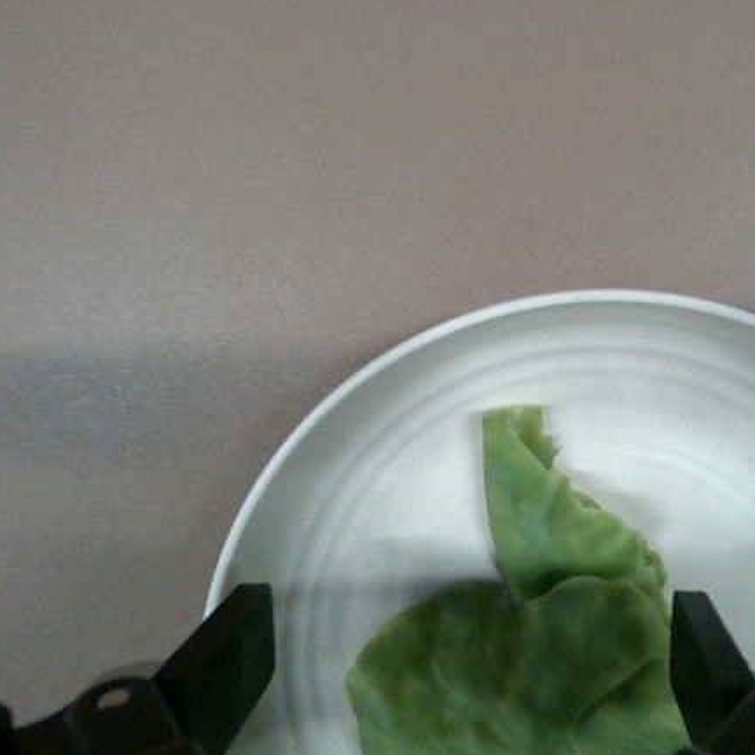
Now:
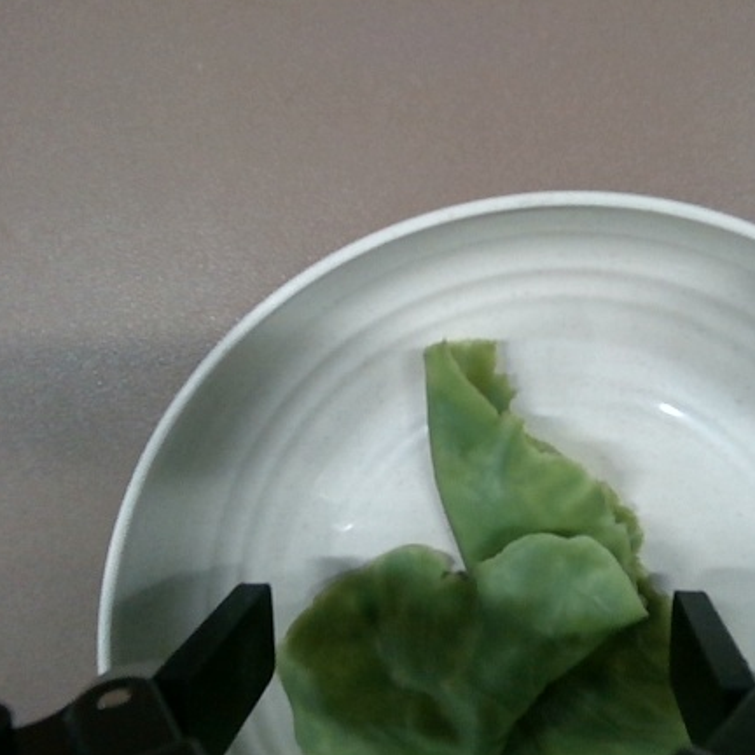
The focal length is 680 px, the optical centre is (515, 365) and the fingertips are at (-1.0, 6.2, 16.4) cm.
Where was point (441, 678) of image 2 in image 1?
[497, 700]
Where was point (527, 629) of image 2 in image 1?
[572, 657]
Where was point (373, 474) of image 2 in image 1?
[432, 518]
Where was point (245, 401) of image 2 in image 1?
[324, 457]
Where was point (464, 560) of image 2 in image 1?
[513, 596]
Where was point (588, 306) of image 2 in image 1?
[623, 377]
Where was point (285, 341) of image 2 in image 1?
[362, 407]
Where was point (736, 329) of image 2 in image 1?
[749, 399]
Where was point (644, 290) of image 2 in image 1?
[672, 366]
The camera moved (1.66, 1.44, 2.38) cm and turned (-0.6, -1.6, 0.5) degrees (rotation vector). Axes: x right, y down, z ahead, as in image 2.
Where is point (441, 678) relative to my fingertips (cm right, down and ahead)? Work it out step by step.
Same point in image 1: (497, 700)
Lens distortion: small
Corrected for the turn = (497, 700) rotated by (0.6, 1.6, -0.5) degrees = (519, 691)
Shift in x = 519 - 441 = 78 px
Pixels from centre = 519 - 515 = 4 px
Depth = (focal length * move right - pixels from centre * move ahead) / shift = (680 * 1.66 - 4 * 2.38) / 78 = (1128.8 - 9.52) / 78 = 1119.28 / 78 = 14.3 cm
Right of the camera = (x - centre x) * depth / focal length = (441 - 515) * 14.3 / 680 = -1.6 cm
Down from the camera = (y - centre y) * depth / focal length = (678 - 365) * 14.3 / 680 = 6.6 cm
Offset = (right, down, depth) - fingertips = (-1.6, 6.6, 14.3) - (-1.0, 6.2, 16.4) = (-0.6, 0.4, -2.1) cm
Would the fingertips close on that exact spot? yes
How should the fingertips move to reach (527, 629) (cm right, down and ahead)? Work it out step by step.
Same point in image 1: (572, 657)
Lens distortion: small
Corrected for the turn = (572, 657) rotated by (0.6, 1.6, -0.5) degrees = (593, 649)
Shift in x = 593 - 527 = 66 px
Pixels from centre = 593 - 515 = 78 px
Depth = (focal length * move right - pixels from centre * move ahead) / shift = (680 * 1.66 - 78 * 2.38) / 66 = (1128.8 - 185.64) / 66 = 943.16 / 66 = 14.3 cm
Right of the camera = (x - centre x) * depth / focal length = (527 - 515) * 14.3 / 680 = 0.3 cm
Down from the camera = (y - centre y) * depth / focal length = (629 - 365) * 14.3 / 680 = 5.6 cm
Offset = (right, down, depth) - fingertips = (0.3, 5.6, 14.3) - (-1.0, 6.2, 16.4) = (1.3, -0.6, -2.1) cm
Would the fingertips close on that exact spot? yes
